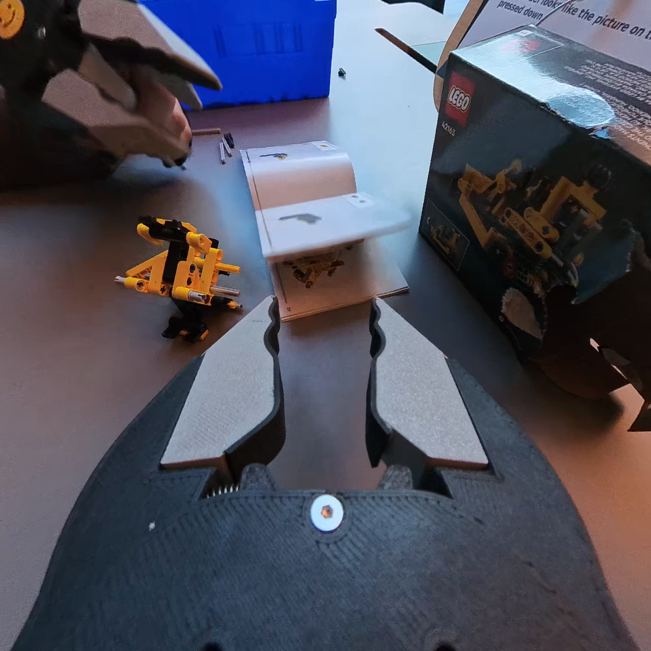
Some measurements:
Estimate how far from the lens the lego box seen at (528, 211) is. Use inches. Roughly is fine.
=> 5 in
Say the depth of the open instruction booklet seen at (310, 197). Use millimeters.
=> 248 mm
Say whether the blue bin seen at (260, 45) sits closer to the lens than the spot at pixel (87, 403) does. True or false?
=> false
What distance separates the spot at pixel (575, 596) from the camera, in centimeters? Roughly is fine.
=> 4 cm
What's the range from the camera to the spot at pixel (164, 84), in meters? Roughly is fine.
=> 0.20 m
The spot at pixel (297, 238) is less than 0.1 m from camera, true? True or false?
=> false
